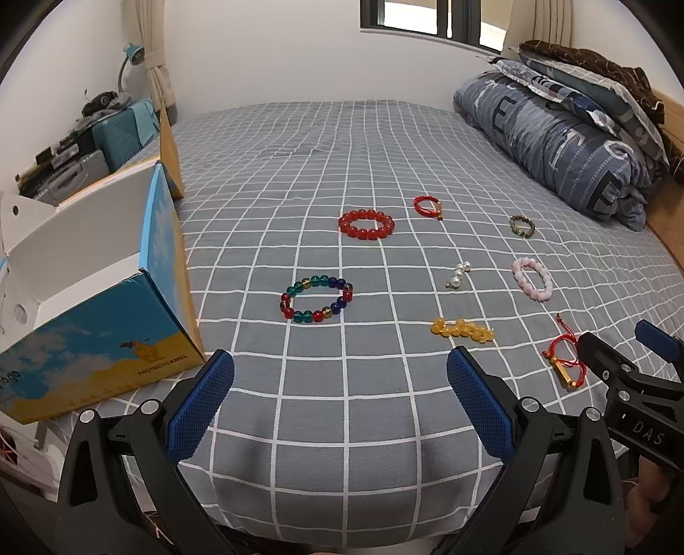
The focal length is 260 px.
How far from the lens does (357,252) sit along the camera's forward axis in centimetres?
30.9

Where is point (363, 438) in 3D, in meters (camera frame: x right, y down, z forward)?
(0.016, 0.109, 0.158)

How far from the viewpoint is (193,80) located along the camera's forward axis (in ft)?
2.88

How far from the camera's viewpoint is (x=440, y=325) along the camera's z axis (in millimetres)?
233

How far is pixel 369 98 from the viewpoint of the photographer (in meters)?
1.01

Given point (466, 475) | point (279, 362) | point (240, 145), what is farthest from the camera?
point (240, 145)

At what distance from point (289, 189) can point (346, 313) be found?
302 mm

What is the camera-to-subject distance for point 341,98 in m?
1.01

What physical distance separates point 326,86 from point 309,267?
1114mm

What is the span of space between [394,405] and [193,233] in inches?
13.78

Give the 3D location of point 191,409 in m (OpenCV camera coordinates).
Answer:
(-0.049, 0.043, 0.069)

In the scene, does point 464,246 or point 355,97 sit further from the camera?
point 355,97

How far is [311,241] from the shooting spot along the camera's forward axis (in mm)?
326

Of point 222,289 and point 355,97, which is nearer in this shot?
point 222,289

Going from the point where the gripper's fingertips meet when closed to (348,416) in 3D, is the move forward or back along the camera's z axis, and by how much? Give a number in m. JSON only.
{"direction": "forward", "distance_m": 0.040}

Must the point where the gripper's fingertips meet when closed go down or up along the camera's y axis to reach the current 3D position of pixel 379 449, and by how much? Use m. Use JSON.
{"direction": "down", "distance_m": 0.081}

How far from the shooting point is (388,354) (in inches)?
8.39

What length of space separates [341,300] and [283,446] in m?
0.14

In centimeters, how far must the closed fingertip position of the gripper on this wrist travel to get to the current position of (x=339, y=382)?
7.7

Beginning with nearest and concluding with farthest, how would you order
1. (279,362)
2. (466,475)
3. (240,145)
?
(466,475)
(279,362)
(240,145)

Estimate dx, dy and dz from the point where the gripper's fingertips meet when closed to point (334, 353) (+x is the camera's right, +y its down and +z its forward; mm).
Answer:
(-5, 26, 84)

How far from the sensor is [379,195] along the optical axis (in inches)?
17.03

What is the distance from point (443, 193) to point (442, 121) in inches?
27.63

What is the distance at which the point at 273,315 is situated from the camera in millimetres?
245

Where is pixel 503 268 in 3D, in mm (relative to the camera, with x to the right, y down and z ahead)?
(214, -15, 296)

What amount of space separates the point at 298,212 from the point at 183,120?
1281 mm

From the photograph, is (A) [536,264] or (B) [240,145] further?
(B) [240,145]
